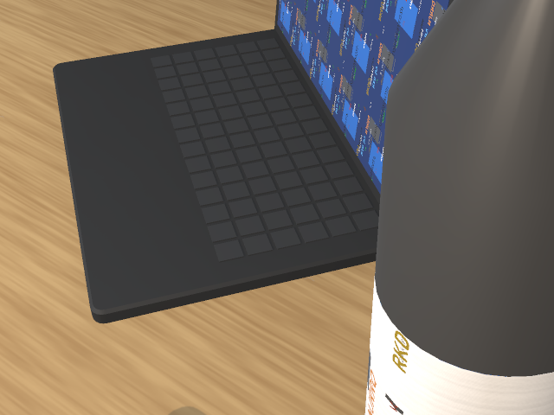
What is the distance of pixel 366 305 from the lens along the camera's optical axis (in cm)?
50.4

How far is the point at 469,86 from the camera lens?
0.22 m

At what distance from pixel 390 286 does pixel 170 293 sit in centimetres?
24.4

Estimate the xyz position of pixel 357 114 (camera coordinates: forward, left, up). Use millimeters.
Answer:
(576, -56, 66)

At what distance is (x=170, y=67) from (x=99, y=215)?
7.55 inches

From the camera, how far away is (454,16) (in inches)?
9.11

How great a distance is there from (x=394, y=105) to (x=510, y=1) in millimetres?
50

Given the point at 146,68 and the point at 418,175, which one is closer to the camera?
the point at 418,175

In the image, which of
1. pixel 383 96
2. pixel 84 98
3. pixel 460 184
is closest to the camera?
pixel 460 184

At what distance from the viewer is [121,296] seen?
500mm

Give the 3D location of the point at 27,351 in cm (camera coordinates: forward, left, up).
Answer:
(48.5, 14.6, -8.4)

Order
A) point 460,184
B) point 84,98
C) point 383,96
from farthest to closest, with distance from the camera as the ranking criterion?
point 84,98 → point 383,96 → point 460,184

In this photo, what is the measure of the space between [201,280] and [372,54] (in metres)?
0.18

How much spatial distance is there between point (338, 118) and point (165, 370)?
0.788 feet

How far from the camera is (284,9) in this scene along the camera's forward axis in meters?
0.71

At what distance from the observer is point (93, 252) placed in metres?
0.53

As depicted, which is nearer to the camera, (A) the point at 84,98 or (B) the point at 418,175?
(B) the point at 418,175

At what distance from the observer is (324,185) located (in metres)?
0.57

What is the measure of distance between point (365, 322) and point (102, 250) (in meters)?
0.17

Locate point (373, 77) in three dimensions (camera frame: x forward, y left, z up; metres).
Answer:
(0.540, -0.064, 0.086)

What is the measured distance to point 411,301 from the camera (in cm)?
27.2

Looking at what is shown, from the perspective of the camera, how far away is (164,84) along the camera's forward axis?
67.9 cm
